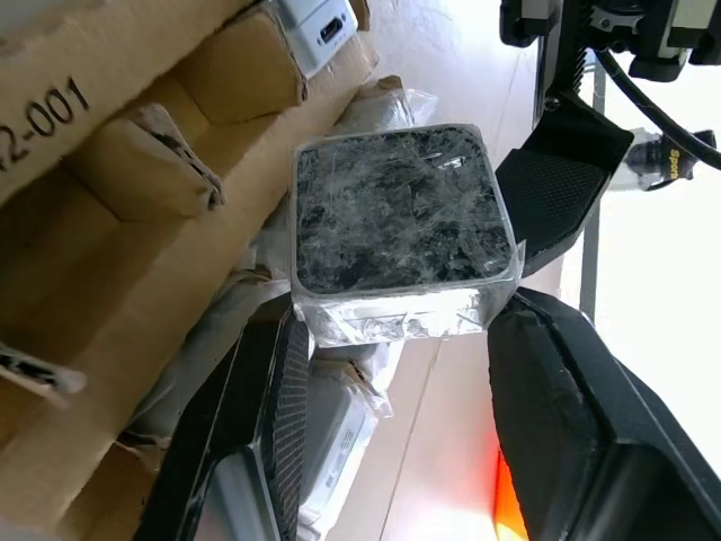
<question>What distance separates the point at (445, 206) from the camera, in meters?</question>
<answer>0.093 meters.</answer>
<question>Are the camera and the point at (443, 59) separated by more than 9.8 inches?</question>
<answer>Yes.</answer>
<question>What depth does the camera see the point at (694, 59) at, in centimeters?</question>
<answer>11.3 centimeters.</answer>
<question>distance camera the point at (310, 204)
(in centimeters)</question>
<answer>9.8 centimeters.</answer>
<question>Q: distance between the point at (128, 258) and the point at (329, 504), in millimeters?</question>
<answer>92 millimeters.</answer>
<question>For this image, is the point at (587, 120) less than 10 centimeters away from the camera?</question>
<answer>No.</answer>
